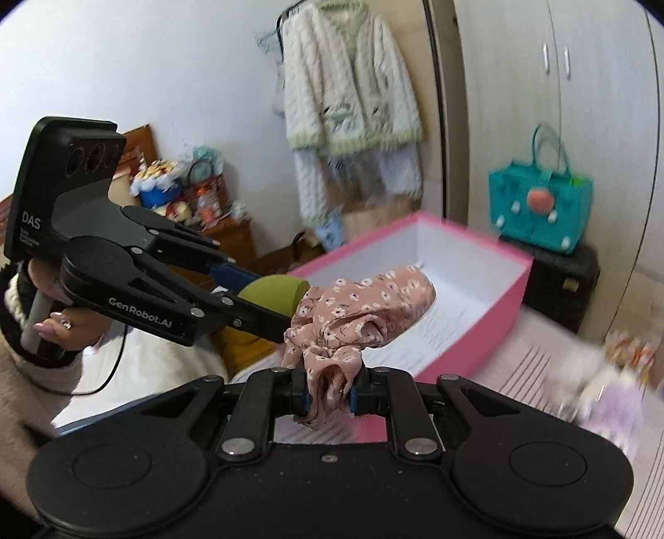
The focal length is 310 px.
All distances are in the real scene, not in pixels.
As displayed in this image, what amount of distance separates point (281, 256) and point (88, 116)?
1.418 meters

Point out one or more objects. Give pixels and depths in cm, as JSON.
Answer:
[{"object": "bunched pink floral cloth", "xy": [361, 314], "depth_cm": 13.3}, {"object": "pink box", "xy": [490, 314], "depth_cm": 28.1}, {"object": "striped tablecloth", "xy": [535, 365], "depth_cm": 33.3}]

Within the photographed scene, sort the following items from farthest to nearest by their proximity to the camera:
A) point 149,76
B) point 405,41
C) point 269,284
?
point 149,76 > point 405,41 > point 269,284

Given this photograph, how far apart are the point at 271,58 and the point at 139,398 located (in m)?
1.677

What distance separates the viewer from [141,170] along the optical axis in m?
1.174

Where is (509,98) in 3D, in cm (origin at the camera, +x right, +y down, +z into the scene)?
(60.5, -63.4, 75.6)

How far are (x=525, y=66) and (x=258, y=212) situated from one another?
1515mm

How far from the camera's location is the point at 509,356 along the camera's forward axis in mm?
356

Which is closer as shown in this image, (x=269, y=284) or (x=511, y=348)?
(x=269, y=284)

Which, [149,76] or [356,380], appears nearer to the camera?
[356,380]

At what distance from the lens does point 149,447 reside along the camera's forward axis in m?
0.050

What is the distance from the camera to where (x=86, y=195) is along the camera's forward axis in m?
0.144

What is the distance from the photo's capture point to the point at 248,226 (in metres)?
1.343

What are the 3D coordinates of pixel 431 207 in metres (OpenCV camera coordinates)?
(0.504, -0.396, 1.414)

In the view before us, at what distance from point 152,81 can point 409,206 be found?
55.95 inches

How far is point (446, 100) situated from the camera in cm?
104.8

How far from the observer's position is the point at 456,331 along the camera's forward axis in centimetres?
40.4

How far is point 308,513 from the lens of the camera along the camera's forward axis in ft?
0.132
